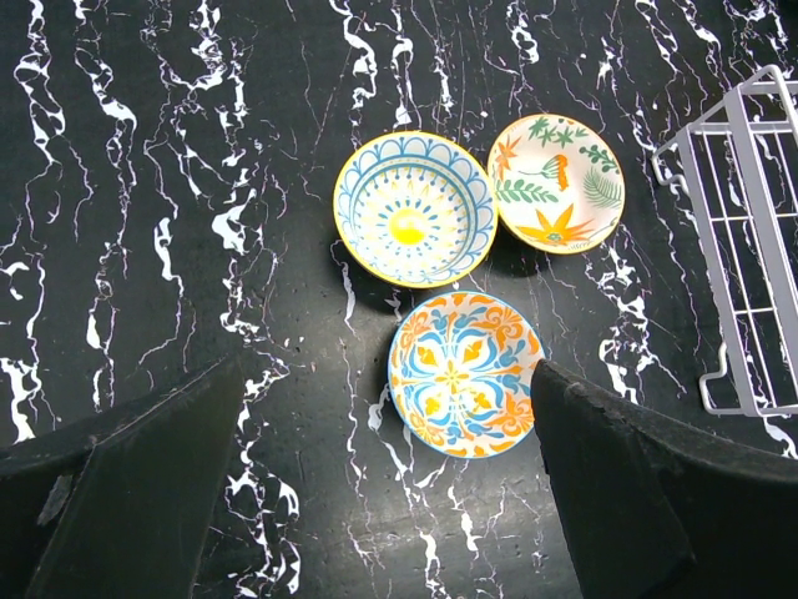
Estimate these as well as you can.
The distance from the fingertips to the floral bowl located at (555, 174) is 36.1 centimetres.
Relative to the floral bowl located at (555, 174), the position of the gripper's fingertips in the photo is lower.
